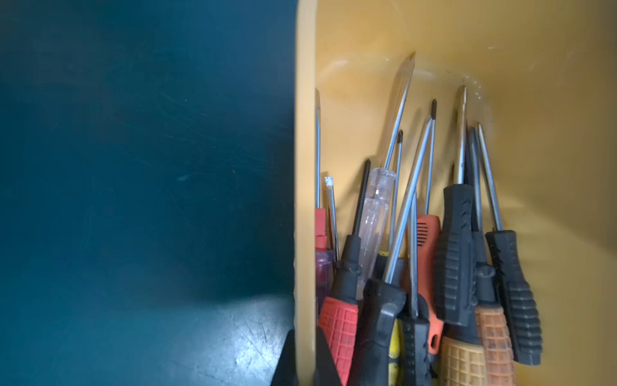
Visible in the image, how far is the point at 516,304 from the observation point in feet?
0.370

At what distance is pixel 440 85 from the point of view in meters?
0.132

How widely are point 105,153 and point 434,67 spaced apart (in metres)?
0.189

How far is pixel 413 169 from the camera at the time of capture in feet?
0.414

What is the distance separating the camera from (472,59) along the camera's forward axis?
0.125 metres

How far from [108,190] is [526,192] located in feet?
0.759

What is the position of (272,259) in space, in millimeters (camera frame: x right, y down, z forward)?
(-21, 36, 129)

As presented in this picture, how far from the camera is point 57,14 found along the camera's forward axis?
10.6cm

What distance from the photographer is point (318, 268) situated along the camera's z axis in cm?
11.2

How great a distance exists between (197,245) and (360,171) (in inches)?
3.97

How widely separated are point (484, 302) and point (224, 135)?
0.533 ft

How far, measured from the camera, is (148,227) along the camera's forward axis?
0.380ft

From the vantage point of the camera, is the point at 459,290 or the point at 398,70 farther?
the point at 398,70

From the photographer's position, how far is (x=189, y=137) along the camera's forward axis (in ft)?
0.388

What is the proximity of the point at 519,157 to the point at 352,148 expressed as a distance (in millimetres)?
99

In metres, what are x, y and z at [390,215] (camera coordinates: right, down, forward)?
(0.049, 0.011, 0.127)

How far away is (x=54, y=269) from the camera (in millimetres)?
108

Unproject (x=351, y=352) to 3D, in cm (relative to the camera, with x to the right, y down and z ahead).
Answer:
(2.0, 6.7, 9.8)

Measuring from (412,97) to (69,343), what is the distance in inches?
8.87
